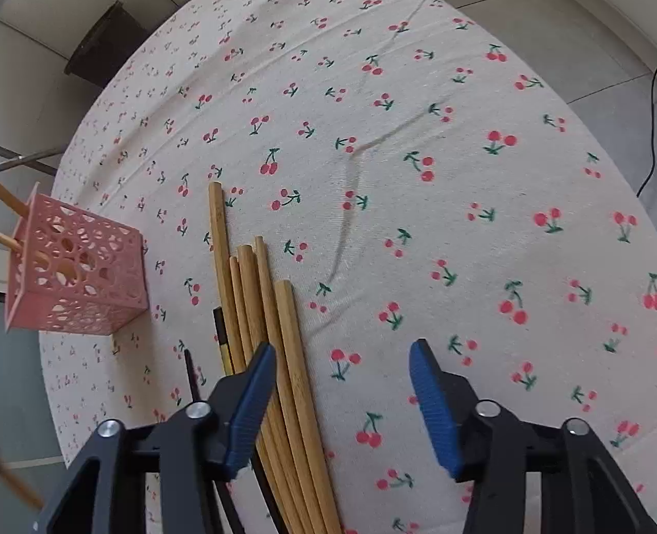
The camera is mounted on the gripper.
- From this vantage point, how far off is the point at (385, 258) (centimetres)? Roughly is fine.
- 14 cm
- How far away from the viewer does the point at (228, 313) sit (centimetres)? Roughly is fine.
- 16 cm
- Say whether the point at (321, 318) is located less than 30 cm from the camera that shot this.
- yes
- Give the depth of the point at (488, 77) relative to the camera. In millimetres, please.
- 135 mm
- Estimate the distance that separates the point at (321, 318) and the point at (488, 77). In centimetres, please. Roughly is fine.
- 16 cm
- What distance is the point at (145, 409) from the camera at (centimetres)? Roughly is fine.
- 19 cm
